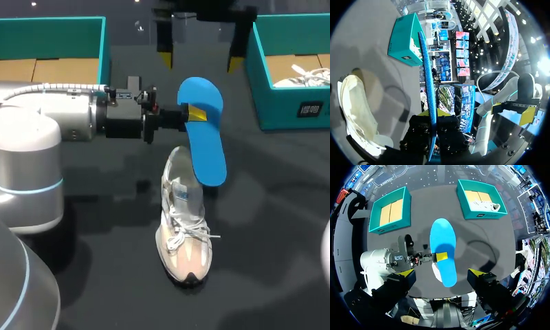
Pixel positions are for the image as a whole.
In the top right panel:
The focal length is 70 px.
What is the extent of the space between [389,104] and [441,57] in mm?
6488

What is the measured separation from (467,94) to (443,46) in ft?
17.31

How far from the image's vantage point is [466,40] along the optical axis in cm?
570.3

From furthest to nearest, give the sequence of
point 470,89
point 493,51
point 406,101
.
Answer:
point 493,51 > point 470,89 > point 406,101

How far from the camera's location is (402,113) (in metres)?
0.43

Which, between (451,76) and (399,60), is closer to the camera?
(399,60)

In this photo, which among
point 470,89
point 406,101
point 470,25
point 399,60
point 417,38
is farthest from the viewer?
point 470,25

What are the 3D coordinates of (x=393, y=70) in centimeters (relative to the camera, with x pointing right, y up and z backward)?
(-26.1, 7.0, -37.1)

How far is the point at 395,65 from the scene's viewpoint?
38.8cm

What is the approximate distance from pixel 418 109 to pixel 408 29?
0.78m

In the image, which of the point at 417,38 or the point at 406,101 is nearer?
the point at 406,101

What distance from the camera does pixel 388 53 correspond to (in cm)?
29.9

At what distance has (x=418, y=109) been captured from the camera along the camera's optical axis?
0.79 meters

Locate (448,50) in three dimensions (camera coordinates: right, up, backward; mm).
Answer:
(1028, 2926, -6150)

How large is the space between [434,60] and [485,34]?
479.4cm

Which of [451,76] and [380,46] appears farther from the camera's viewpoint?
[451,76]

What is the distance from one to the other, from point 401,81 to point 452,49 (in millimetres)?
6660

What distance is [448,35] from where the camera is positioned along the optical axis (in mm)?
6003

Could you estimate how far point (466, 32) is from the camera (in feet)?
17.68

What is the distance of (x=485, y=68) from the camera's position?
4477 mm

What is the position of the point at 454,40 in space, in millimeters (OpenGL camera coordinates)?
(1619, 3945, -5956)

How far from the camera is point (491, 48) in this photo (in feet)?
11.76

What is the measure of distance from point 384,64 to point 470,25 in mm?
7659
